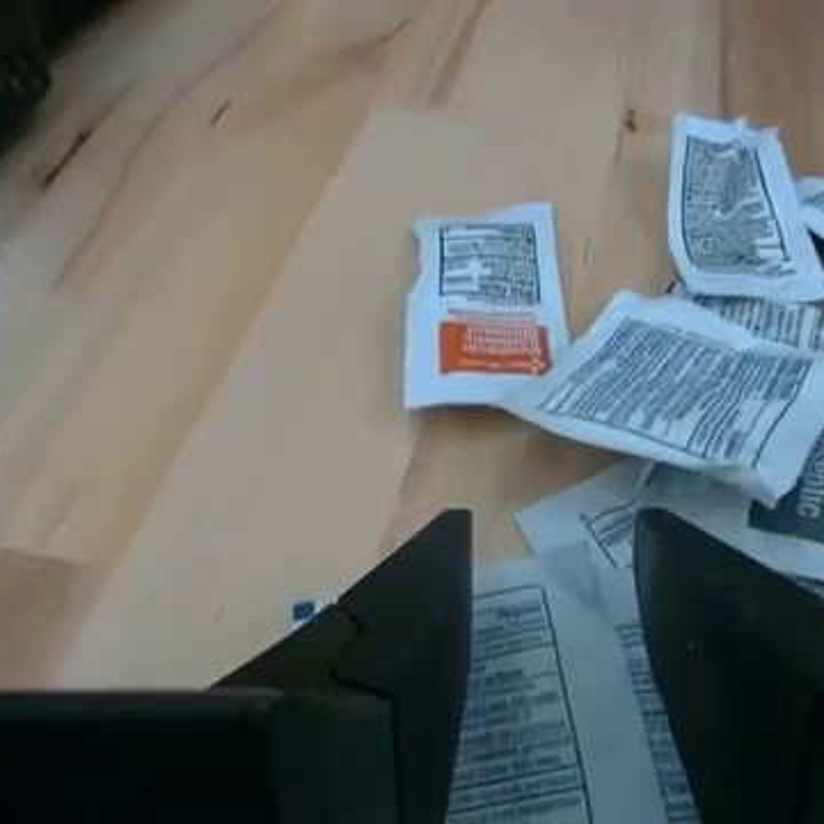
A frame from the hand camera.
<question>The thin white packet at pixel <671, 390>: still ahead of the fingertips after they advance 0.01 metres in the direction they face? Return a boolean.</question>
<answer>true</answer>
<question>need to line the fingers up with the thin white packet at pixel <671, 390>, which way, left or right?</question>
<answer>right</answer>
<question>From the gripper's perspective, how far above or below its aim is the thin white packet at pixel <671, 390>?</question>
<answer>up: 0.017 metres</answer>
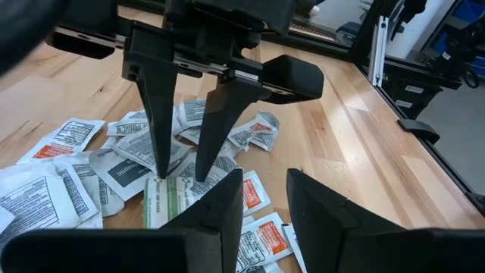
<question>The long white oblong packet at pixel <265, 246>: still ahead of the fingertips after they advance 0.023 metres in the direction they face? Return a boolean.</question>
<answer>true</answer>
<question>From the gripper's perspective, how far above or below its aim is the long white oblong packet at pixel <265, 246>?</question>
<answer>down: 0.072 metres</answer>
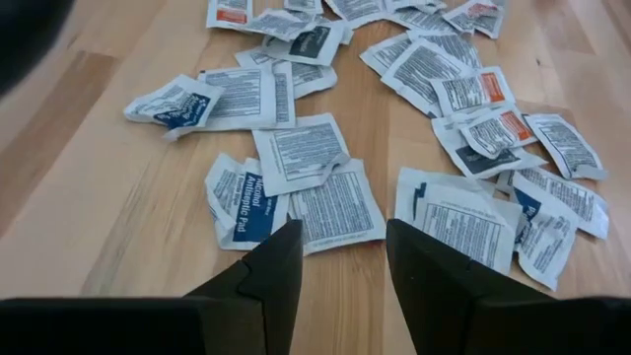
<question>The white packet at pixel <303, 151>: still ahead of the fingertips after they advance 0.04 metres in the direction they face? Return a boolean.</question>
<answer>true</answer>
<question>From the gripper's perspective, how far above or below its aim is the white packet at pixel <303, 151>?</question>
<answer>up: 0.010 metres</answer>
